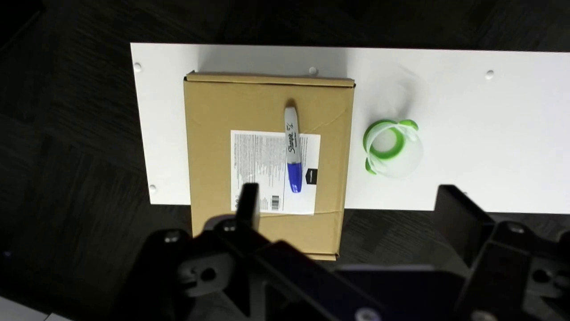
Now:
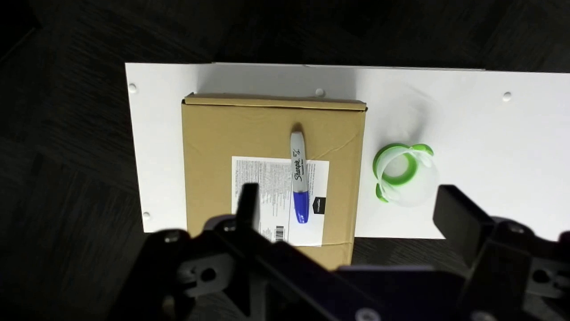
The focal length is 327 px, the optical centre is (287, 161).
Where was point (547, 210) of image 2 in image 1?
[527, 183]
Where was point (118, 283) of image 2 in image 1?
[125, 259]
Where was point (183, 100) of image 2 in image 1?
[185, 78]
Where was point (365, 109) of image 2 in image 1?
[353, 85]
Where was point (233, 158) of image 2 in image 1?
[232, 131]
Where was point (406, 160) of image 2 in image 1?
[394, 135]
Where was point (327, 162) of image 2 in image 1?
[318, 136]
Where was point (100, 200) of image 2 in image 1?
[107, 179]
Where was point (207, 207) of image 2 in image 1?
[209, 178]
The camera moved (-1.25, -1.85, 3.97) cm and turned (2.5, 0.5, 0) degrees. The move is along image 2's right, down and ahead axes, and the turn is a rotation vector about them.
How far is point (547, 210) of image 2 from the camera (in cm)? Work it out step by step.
Same point in image 1: (527, 183)
Lens distortion: small
With the camera's turn undone = (527, 183) rotated by (-2.5, -0.5, 0) degrees = (524, 197)
Disparity in x = 524 − 547 = -23 px
Pixels from centre = 524 − 287 = 237 px
Depth = (focal length × move right − pixels from centre × move ahead) / disparity = (327 × (-1.25) − 237 × 3.97) / (-23) = (-408.75 − 940.89) / (-23) = -1349.64 / (-23) = 58.7 cm
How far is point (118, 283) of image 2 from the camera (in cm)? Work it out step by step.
Same point in image 1: (125, 259)
Lens distortion: small
With the camera's turn undone = (125, 259) rotated by (-2.5, -0.5, 0) degrees = (119, 275)
Disparity in y = 275 − 283 = -8 px, too small to triangulate
Depth ≈ 133.7 cm
